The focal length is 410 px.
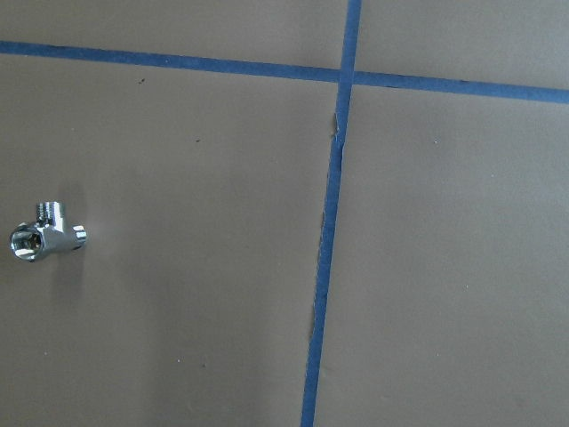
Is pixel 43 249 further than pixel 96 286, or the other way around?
pixel 96 286

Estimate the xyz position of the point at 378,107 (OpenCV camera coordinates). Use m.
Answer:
(0.071, -0.081, 0.317)

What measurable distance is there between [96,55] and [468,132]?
0.979 feet

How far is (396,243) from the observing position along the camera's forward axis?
1.044 ft

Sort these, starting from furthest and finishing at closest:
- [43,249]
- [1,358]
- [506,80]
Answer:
[1,358]
[506,80]
[43,249]

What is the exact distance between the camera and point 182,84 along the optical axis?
325 mm

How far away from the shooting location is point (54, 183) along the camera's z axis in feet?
1.09

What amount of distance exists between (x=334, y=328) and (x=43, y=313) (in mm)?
236

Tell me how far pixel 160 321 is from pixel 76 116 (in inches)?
6.99

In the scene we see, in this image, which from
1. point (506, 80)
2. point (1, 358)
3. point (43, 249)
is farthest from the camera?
point (1, 358)

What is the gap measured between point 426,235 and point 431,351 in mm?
90

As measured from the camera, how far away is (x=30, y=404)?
335mm

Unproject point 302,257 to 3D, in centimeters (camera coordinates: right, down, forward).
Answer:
(1.3, 3.6, 32.2)

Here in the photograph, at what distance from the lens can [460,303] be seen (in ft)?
1.04

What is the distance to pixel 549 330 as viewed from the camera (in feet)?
1.03

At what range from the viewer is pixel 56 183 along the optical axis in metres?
0.33

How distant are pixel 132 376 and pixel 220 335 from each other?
80 mm

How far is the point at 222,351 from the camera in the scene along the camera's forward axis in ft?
1.07

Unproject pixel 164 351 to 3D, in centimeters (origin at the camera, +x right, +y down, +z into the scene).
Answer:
(-9.7, 11.2, 32.9)

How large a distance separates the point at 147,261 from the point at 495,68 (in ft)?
1.01

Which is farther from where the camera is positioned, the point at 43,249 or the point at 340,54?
the point at 340,54

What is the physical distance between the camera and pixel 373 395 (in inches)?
12.63
